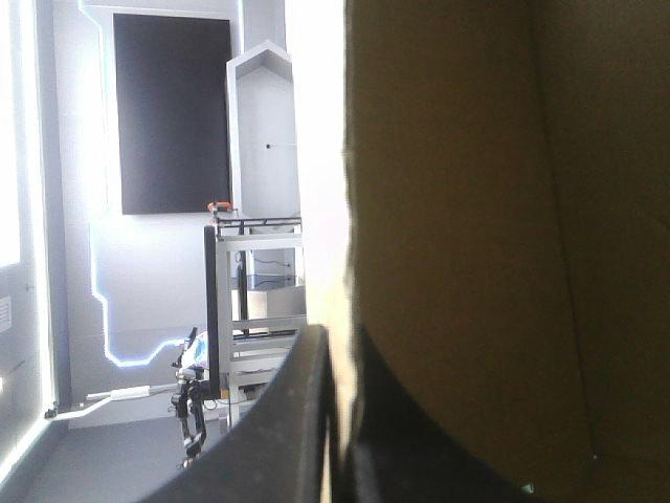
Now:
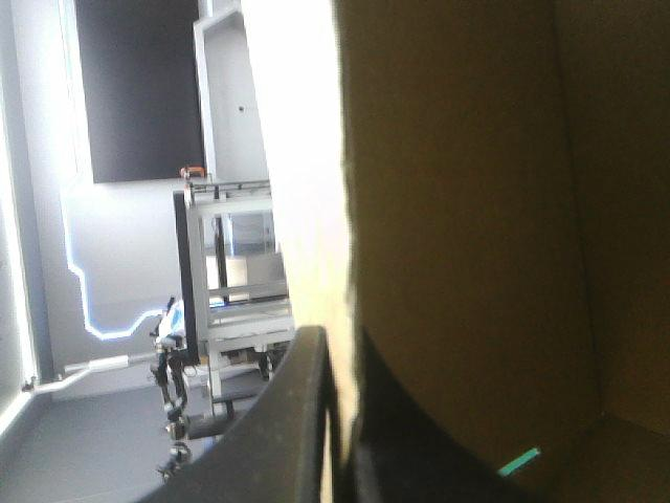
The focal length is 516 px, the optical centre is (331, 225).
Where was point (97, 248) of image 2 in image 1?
[122, 278]
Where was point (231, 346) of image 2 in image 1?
[250, 380]
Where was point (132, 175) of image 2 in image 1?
[160, 207]
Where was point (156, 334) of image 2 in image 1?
[179, 365]
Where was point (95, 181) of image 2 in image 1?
[124, 213]
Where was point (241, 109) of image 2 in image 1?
[268, 146]
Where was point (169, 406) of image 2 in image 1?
[188, 440]
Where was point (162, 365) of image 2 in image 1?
[183, 396]
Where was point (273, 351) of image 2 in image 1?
hidden
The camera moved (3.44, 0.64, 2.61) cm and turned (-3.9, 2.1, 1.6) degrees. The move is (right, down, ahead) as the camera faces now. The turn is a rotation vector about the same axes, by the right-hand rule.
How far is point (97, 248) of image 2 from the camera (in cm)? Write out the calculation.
Match in image 1: (122, 278)
Lens distortion: small
With the camera's turn undone = (122, 278) rotated by (3.9, -2.1, -1.6) degrees = (102, 249)
Parallax in x = 102 − 97 = 5 px, too small to triangulate
Depth by eye ≈ 496.2 cm
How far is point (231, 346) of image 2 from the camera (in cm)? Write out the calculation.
Match in image 1: (250, 380)
Lens distortion: small
With the camera's turn undone = (250, 380) rotated by (3.9, -2.1, -1.6) degrees = (236, 346)
Parallax in x = 236 − 231 = 5 px, too small to triangulate
Depth by eye ≈ 296.7 cm
